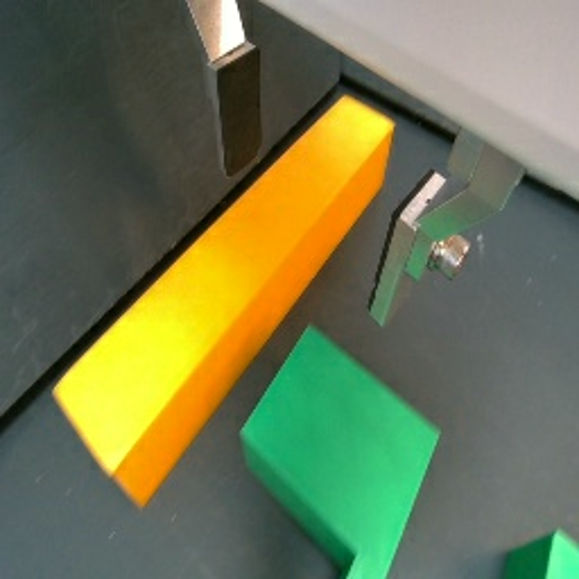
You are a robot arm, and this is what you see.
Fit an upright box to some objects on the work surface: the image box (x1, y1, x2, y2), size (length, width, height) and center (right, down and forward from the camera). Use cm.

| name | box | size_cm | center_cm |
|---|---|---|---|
| yellow rectangular block | [54, 97, 394, 507] | [19.5, 4.0, 3.7] | [-1.2, -1.0, 18.3] |

